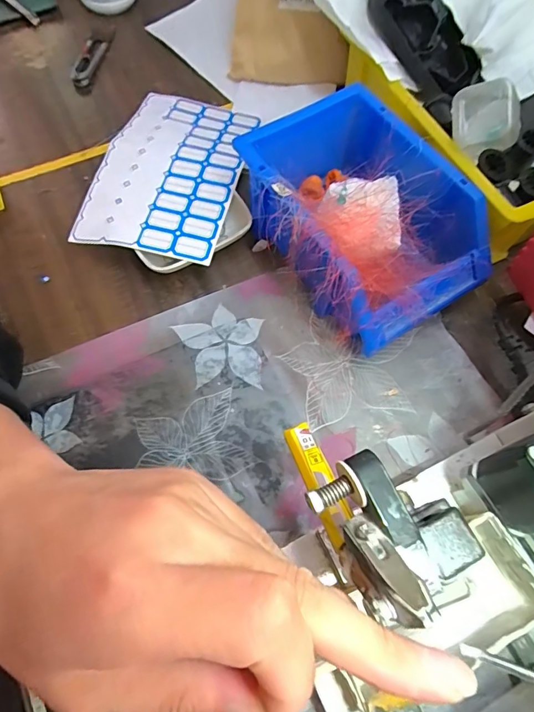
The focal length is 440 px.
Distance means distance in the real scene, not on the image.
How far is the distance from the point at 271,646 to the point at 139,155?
0.389 metres

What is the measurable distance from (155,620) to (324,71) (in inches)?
19.18

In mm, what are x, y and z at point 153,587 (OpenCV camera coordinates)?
(-29, 60, 112)

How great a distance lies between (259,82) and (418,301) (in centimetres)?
31.1

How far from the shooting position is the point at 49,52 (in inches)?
19.11

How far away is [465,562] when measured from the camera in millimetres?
163

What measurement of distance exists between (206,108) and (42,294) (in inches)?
9.56

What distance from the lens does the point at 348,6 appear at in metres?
0.370

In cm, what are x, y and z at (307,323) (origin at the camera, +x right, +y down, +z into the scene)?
(3.2, -2.6, 34.8)

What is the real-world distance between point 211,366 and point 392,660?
0.233 metres

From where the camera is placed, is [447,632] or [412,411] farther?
[412,411]

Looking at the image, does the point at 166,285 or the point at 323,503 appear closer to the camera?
the point at 323,503

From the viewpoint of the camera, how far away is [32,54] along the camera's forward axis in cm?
48.1

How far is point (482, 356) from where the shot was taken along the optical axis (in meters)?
0.341

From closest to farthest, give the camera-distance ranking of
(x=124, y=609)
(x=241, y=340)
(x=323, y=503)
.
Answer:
1. (x=124, y=609)
2. (x=323, y=503)
3. (x=241, y=340)

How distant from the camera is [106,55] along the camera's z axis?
48.2 cm

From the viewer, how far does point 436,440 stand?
0.309 metres

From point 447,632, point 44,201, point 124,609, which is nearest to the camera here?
point 124,609

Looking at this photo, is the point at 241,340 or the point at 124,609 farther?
the point at 241,340

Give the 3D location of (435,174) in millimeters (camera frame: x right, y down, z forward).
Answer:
(116, -126, 302)

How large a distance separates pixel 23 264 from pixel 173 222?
13.1 cm

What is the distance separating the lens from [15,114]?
1.456ft

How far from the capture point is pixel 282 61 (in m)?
0.443
